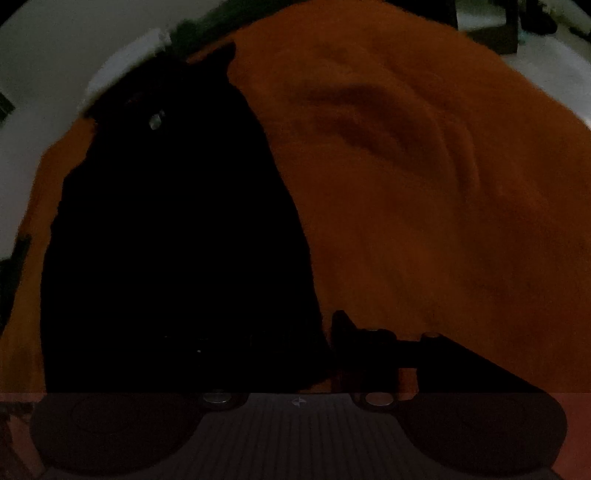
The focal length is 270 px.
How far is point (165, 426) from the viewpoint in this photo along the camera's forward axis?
46mm

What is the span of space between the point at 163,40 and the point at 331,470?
33.42 inches

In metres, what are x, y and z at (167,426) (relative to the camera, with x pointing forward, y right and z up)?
(0.046, -0.029, -0.036)

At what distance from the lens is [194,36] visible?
1.628ft

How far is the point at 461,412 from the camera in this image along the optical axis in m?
0.048

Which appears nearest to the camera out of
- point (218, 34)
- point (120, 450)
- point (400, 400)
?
point (120, 450)

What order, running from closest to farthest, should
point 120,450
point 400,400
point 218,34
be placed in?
point 120,450 < point 400,400 < point 218,34

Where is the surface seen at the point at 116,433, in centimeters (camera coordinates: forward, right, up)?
(3.9, -3.9, -3.7)

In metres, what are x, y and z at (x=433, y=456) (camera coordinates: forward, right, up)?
(0.037, 0.025, -0.038)

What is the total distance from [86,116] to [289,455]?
0.923 m

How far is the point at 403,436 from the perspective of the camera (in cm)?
4.4

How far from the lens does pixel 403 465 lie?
0.037 meters

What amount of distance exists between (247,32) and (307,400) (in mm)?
676

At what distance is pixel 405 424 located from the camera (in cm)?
4.8

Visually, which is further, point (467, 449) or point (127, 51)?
point (127, 51)

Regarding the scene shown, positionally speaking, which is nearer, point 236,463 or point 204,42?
point 236,463

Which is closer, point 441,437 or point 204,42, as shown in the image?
point 441,437

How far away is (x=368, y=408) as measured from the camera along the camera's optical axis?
0.055m

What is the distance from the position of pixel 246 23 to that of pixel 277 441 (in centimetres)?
74.7

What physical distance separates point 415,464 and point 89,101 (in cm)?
92.3

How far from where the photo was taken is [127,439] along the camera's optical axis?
39 mm

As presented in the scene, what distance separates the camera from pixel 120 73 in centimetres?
49.9

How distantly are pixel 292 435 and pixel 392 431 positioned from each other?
2.1 cm
